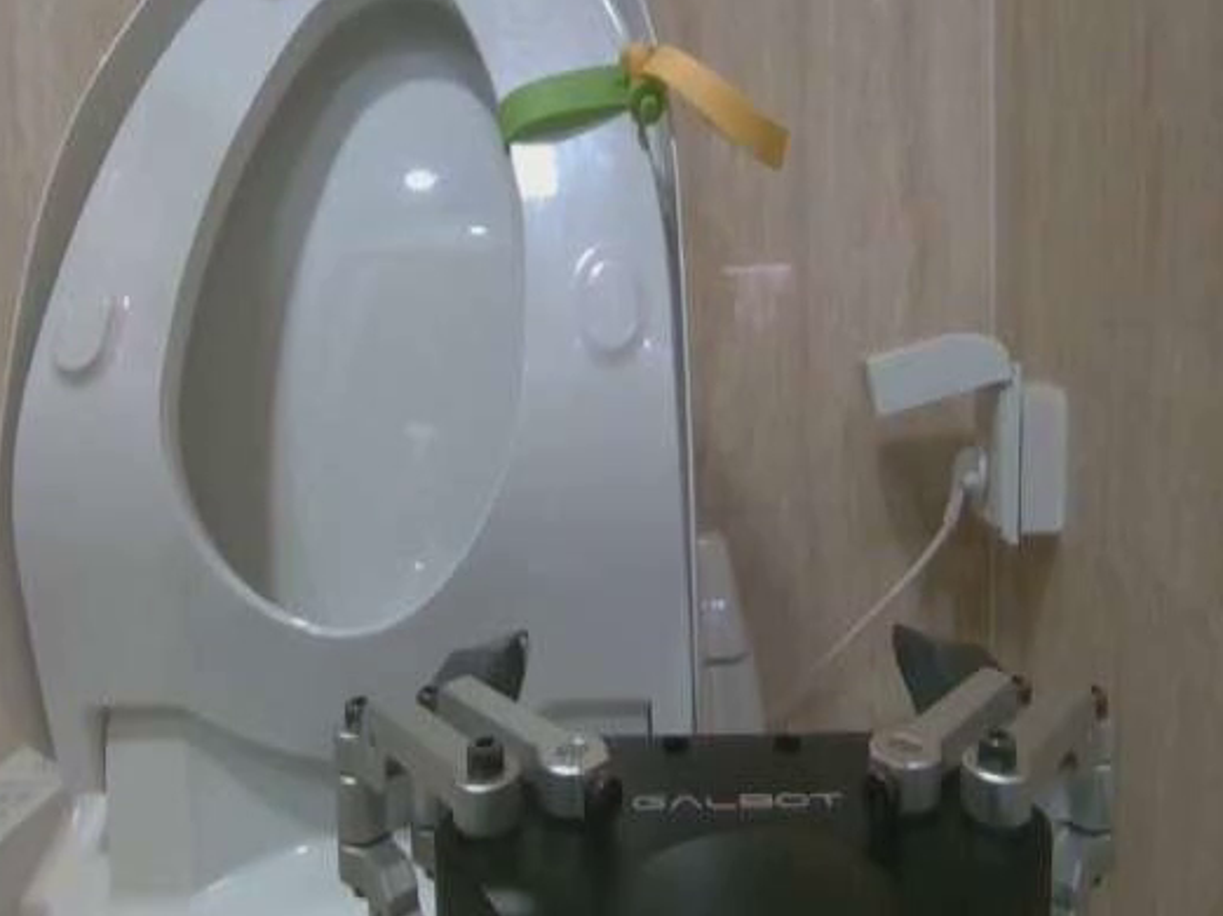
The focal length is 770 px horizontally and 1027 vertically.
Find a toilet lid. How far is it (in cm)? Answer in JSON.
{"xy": [346, 409], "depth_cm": 49.5}
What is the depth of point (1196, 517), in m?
0.462
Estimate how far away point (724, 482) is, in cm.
78.2
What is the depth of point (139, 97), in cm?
47.0
